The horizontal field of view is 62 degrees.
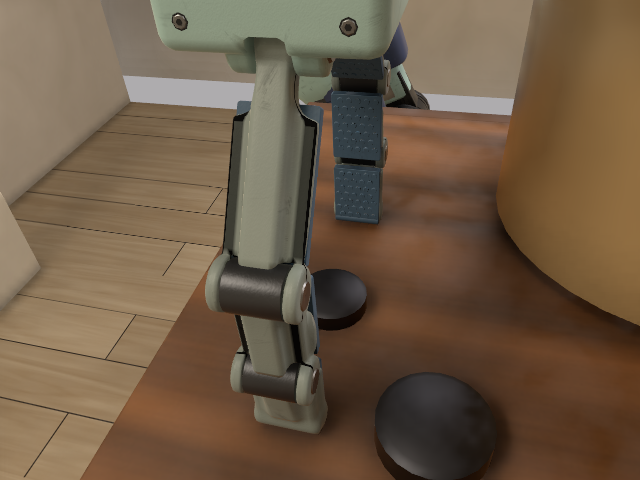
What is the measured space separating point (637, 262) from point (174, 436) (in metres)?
0.189

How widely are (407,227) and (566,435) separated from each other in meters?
0.130

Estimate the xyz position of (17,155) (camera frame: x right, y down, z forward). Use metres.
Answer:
(-0.976, -0.273, 1.721)

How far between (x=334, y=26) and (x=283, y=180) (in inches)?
1.56

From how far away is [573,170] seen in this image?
0.697 ft

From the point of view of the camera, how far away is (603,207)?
207 mm

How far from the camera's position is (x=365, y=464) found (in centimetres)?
18.8

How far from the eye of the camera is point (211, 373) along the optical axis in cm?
22.1

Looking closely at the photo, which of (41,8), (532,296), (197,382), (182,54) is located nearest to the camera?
(197,382)

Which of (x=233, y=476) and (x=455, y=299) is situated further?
(x=455, y=299)

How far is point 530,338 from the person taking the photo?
226 millimetres

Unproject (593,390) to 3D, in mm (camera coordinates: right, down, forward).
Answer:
(105, 58, 206)

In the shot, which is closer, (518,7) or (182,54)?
(518,7)

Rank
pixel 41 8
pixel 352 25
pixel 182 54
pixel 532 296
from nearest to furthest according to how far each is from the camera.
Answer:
pixel 352 25, pixel 532 296, pixel 41 8, pixel 182 54

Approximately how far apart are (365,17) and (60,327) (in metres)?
1.369

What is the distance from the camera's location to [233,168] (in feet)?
0.479

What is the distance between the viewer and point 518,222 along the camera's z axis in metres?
0.258

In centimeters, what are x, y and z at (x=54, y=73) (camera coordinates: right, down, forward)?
(-91.2, -57.2, 183.2)

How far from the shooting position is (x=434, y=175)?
325 millimetres

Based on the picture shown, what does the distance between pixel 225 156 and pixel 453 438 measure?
178.1 cm

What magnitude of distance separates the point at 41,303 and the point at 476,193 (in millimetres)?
1342

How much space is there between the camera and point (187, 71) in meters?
2.397

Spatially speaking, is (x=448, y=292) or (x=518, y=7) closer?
(x=448, y=292)
